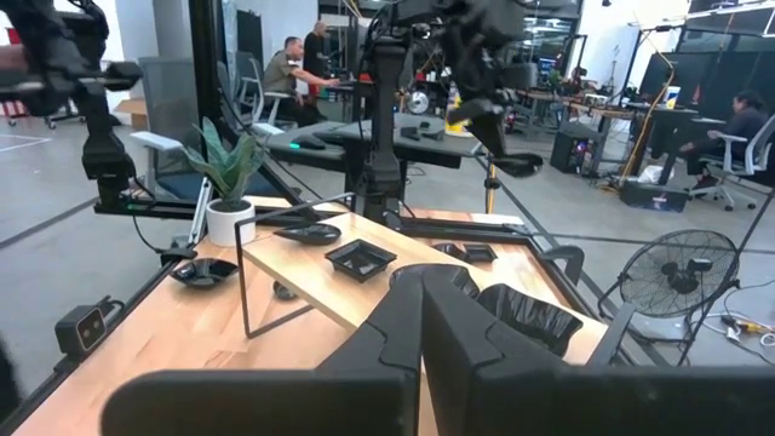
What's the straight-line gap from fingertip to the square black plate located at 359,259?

I'd put it at 0.351 m.

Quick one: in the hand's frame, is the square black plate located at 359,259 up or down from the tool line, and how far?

The gripper should go 0.147 m down.

